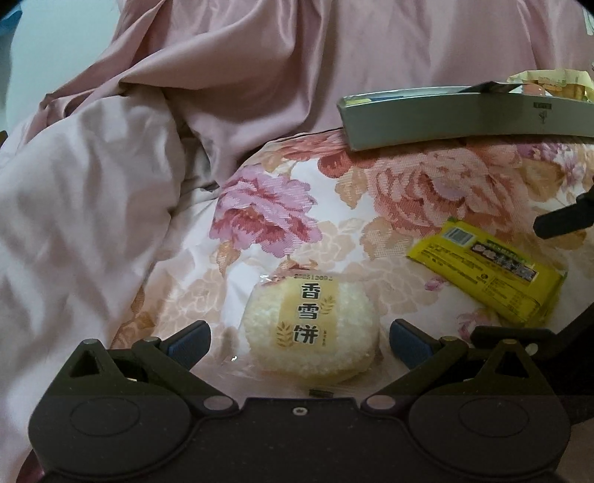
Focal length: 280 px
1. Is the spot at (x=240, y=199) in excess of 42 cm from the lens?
No.
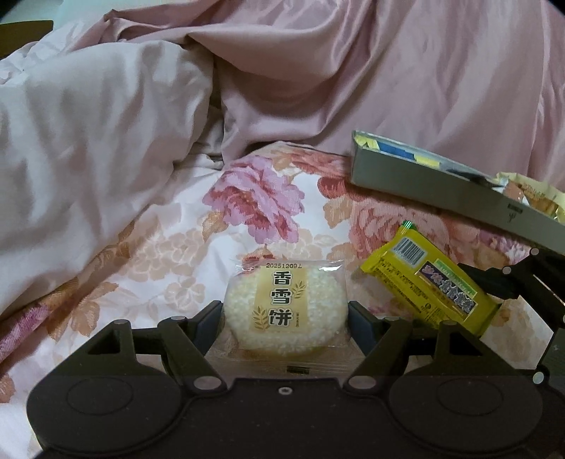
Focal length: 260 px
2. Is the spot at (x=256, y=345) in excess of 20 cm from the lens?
No.
